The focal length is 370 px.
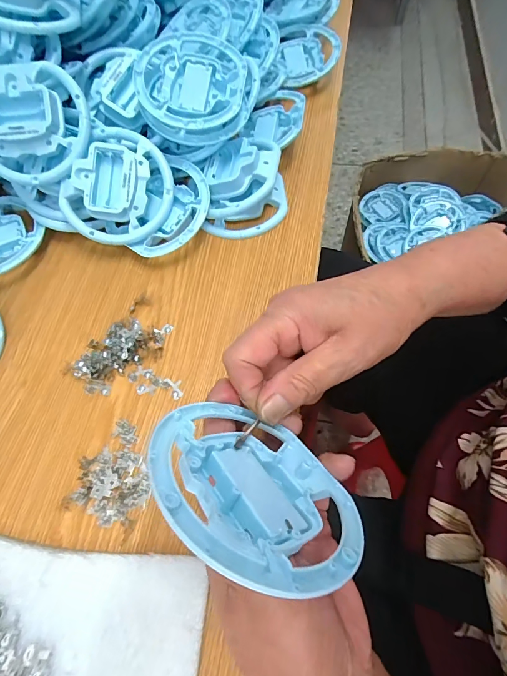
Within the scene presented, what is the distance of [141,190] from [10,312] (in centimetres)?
16.4

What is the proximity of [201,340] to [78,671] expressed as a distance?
22.3 centimetres

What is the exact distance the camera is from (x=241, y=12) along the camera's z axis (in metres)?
0.41

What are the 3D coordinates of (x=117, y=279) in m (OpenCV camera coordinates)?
(-0.129, -0.055, 0.350)

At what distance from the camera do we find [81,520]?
10.08 inches

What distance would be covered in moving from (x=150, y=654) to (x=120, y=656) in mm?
17

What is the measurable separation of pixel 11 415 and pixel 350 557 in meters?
0.28

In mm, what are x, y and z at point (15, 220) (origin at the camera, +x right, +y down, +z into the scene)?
(-241, -118, 373)

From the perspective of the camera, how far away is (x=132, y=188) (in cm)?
32.6

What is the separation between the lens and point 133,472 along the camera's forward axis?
0.873 feet

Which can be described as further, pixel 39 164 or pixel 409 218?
pixel 409 218

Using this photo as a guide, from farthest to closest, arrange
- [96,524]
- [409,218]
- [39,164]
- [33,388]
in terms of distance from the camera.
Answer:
[409,218]
[39,164]
[33,388]
[96,524]

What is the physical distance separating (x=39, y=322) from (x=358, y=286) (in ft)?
0.93

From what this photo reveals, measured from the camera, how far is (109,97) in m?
0.36

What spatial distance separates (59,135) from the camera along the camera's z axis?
1.043 ft

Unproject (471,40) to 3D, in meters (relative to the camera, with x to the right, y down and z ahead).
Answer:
(0.918, -1.252, 1.557)

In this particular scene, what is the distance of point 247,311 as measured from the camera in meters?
0.32

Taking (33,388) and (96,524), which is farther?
(33,388)

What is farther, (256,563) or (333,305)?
(333,305)

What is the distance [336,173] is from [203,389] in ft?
4.50

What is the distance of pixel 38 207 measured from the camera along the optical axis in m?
0.35

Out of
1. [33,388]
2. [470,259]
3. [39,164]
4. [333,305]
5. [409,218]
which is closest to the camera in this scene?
[333,305]

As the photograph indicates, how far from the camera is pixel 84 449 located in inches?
10.99
